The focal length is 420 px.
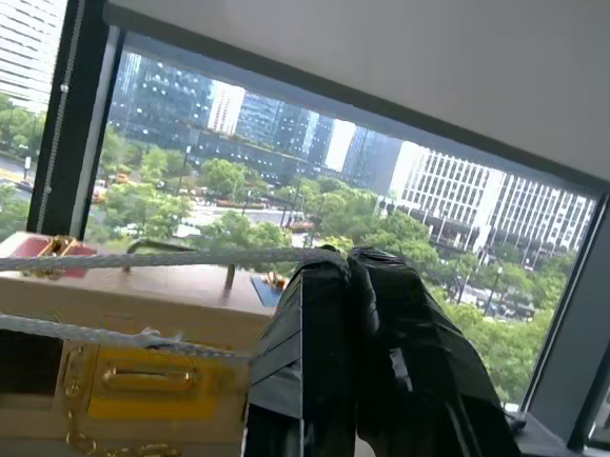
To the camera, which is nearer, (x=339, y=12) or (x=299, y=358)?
(x=299, y=358)

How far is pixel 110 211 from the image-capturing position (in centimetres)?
90.2

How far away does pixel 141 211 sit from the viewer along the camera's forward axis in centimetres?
92.2

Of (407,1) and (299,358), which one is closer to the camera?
(299,358)

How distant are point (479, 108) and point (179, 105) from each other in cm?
66.5

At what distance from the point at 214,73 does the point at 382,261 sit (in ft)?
2.964

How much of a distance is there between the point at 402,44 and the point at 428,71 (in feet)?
0.259

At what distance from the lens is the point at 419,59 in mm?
876

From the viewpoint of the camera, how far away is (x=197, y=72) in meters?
0.886

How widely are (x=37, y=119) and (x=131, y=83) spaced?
0.195m

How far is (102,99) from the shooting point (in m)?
0.825

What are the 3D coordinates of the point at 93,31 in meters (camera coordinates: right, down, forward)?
(-0.389, -0.363, 0.744)

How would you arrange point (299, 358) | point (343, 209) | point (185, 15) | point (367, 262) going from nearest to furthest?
point (299, 358) → point (367, 262) → point (185, 15) → point (343, 209)

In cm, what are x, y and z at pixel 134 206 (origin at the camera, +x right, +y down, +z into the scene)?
(-38.0, -4.8, 91.6)

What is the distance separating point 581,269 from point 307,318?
4.877ft

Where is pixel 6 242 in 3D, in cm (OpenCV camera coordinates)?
(-28.3, 1.4, 38.5)

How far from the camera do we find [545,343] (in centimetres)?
132.8

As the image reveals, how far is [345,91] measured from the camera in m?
0.854

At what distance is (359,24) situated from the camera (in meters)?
0.835

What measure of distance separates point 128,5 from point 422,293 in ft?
2.740

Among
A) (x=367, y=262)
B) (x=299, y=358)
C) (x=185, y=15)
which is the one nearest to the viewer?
(x=299, y=358)

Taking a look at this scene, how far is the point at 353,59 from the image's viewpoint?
846mm
